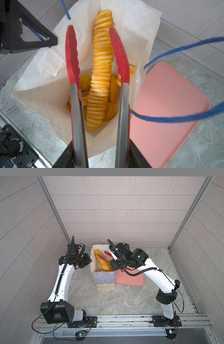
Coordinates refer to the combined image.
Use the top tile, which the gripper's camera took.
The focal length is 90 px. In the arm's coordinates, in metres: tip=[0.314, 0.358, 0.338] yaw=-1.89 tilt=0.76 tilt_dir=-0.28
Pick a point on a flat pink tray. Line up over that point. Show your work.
Flat pink tray: pixel (167, 108)
Where the gripper would land: (104, 125)
Error right in the picture ≈ 0.269 m
Error up in the picture ≈ 0.064 m
Picture right, in the arm's axes = (cos(yaw), sin(yaw)) = (cos(-1.89), sin(-1.89)) = (-0.314, -0.949)
Picture up, in the arm's axes = (-sin(yaw), cos(yaw)) = (0.949, -0.314)
Move = error right × picture right + error up × picture up = 0.269 × (-0.314, -0.949) + 0.064 × (0.949, -0.314) = (-0.024, -0.275) m
New position = tip + move = (0.314, 0.358) + (-0.024, -0.275) = (0.290, 0.083) m
Length of the move = √((-0.024)² + (-0.275)²) = 0.276 m
Already lined up (within 0.02 m)? 0.276 ≥ 0.02, so no
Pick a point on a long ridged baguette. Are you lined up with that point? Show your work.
Long ridged baguette: pixel (101, 73)
Where the gripper would land: (104, 125)
Error right in the picture ≈ -0.008 m
Error up in the picture ≈ 0.134 m
Picture right, in the arm's axes = (cos(yaw), sin(yaw)) = (cos(-1.89), sin(-1.89)) = (-0.314, -0.949)
Picture up, in the arm's axes = (-sin(yaw), cos(yaw)) = (0.949, -0.314)
Move = error right × picture right + error up × picture up = -0.008 × (-0.314, -0.949) + 0.134 × (0.949, -0.314) = (0.130, -0.034) m
New position = tip + move = (0.314, 0.358) + (0.130, -0.034) = (0.444, 0.324) m
Length of the move = √(0.130² + (-0.034)²) = 0.134 m
Lined up (within 0.02 m)? 0.134 ≥ 0.02, so no
